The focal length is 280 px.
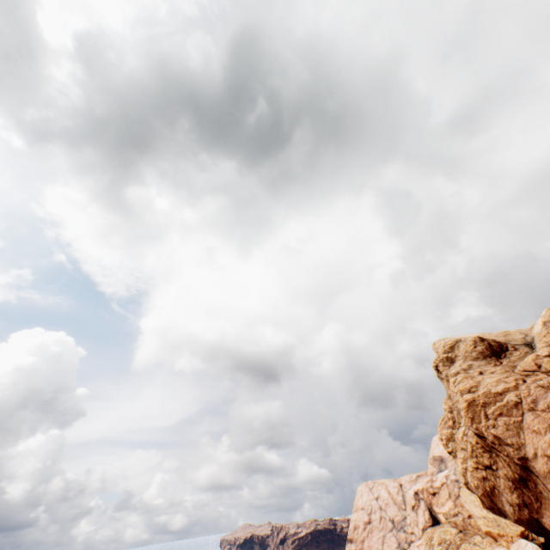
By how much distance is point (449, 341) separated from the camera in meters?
42.3

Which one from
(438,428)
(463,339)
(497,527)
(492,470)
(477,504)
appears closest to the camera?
(492,470)

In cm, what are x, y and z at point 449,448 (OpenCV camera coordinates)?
(2087, 2066, 3281)

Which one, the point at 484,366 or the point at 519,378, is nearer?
the point at 519,378

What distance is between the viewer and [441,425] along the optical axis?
115ft

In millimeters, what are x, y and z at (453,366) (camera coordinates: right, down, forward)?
(25674, 13177, 39594)

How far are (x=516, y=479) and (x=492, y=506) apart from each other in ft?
14.7

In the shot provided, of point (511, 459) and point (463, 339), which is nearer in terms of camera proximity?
point (511, 459)

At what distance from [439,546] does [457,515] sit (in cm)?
1122

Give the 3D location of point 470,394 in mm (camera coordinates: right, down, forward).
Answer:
(20962, 12761, 29484)

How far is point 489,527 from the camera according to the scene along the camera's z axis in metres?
63.3

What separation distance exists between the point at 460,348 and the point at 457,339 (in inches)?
68.9

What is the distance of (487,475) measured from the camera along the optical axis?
26.8m

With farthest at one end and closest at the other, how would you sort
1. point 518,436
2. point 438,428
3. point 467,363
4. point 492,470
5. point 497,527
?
point 497,527
point 467,363
point 438,428
point 492,470
point 518,436

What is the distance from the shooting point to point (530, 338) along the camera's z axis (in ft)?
124

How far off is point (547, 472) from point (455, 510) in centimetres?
7876

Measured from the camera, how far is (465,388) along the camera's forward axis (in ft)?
109

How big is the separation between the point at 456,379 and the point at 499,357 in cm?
727

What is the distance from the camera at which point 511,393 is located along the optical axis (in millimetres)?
26594

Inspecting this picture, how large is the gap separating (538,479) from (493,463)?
338 centimetres

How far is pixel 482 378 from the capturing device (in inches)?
1286

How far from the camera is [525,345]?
3638 cm

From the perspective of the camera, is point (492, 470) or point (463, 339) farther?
point (463, 339)
